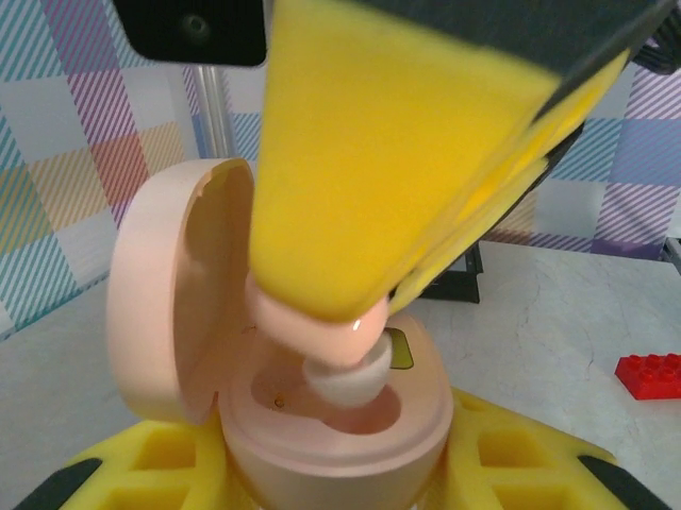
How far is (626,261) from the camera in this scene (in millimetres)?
540

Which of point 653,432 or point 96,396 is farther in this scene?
point 96,396

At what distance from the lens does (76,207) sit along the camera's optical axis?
549mm

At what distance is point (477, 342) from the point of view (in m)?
0.417

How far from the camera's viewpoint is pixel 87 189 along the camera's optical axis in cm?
56.3

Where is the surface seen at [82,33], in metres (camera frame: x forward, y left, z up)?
(0.531, 0.324, 0.287)

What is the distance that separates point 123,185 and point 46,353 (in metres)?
0.275

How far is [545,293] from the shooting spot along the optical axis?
0.485 metres

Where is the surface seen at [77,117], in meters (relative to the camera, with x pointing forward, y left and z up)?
(0.538, 0.335, 0.181)

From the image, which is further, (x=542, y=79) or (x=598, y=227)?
(x=598, y=227)

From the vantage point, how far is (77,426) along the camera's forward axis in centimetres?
35.0

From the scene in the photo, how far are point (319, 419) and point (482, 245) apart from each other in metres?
0.581

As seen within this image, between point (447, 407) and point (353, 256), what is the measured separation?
0.032 metres

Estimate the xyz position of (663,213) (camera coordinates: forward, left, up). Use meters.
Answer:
(0.579, -0.461, 0.061)

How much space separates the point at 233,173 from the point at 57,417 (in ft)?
1.273

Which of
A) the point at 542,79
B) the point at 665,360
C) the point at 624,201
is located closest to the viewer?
the point at 542,79

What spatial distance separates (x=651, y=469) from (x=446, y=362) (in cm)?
16.3

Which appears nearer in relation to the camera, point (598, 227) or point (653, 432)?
point (653, 432)

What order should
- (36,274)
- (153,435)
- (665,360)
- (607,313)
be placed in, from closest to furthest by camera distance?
(153,435), (665,360), (607,313), (36,274)

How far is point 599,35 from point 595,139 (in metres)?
0.640

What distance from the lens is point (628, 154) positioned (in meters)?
0.566

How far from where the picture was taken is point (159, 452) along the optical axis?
0.066 m

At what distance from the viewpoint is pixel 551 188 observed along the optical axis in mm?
621
